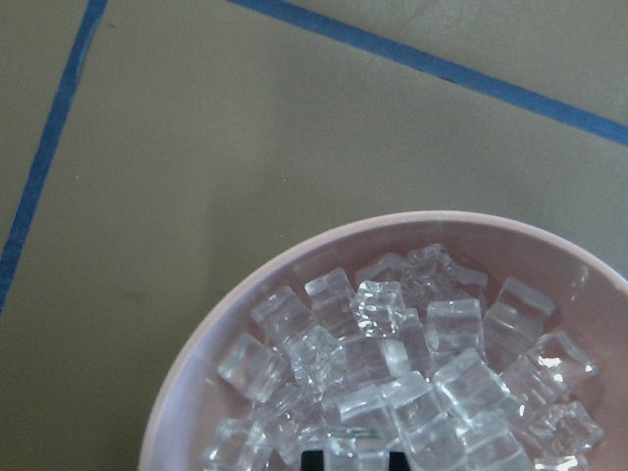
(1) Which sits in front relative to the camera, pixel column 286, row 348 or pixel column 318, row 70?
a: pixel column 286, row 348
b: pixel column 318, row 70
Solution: a
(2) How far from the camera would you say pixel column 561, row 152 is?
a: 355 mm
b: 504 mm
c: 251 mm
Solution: c
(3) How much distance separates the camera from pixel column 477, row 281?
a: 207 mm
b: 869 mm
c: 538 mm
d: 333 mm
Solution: a
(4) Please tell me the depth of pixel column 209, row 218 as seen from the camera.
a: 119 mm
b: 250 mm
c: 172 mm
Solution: b
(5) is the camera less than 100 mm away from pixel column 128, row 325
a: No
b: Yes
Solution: a
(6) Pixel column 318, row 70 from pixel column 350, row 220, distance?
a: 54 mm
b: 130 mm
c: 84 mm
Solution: c
